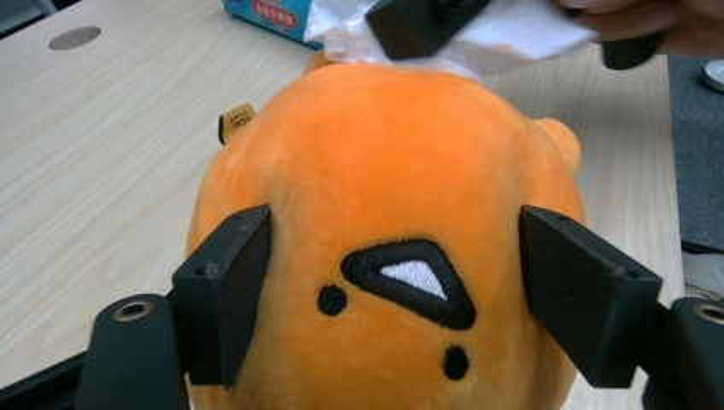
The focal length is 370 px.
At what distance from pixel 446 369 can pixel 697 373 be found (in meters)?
0.037

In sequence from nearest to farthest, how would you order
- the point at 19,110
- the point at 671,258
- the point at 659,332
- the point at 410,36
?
the point at 659,332 < the point at 410,36 < the point at 671,258 < the point at 19,110

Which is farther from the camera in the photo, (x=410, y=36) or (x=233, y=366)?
(x=410, y=36)

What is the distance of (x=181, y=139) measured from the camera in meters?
0.249

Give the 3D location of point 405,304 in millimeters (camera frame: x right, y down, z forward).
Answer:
(9, 20, 74)

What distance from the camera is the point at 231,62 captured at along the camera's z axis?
30.9 centimetres

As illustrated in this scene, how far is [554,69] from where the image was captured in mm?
263

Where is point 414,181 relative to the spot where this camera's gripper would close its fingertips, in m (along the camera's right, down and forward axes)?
(0.001, -0.012, -0.032)

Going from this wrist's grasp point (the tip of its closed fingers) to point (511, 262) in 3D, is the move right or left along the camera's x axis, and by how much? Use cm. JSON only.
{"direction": "right", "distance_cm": 2.3}

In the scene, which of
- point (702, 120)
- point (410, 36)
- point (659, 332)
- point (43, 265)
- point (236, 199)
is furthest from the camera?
point (702, 120)

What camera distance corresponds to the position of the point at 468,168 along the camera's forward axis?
0.082 metres

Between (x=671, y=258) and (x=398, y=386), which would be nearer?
(x=398, y=386)

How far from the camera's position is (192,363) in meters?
0.064

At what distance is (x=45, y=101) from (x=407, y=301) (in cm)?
36.0

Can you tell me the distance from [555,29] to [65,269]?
249 millimetres

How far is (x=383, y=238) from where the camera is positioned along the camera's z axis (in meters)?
0.078

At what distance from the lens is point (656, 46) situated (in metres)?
0.173

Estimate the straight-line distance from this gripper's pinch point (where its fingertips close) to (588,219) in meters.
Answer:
0.121

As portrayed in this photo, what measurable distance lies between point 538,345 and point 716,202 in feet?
3.829

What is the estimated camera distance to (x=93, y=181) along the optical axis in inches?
9.06

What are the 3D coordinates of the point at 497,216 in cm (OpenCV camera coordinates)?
(3.0, 0.3, 8.2)

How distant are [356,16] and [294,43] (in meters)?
0.219

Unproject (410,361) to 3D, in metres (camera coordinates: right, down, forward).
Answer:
(0.010, 0.030, 0.071)

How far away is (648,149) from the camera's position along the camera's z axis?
20.6 cm

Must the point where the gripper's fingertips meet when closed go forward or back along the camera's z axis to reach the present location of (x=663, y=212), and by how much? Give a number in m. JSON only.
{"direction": "forward", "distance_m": 0.066}

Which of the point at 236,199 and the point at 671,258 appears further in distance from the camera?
the point at 671,258

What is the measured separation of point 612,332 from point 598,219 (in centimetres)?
13.7
